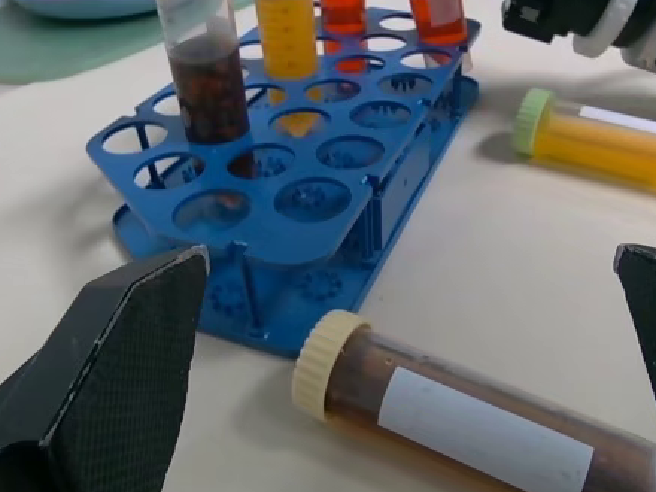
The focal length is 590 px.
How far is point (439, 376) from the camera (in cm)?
17.4
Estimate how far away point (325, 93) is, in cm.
29.9
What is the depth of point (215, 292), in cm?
23.3
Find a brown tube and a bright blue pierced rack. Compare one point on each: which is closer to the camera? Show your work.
Brown tube: at (613, 482), depth: about 14.9 cm
Bright blue pierced rack: at (297, 227), depth: about 20.6 cm
Comparison: 14.9 < 20.6
Closer: brown tube
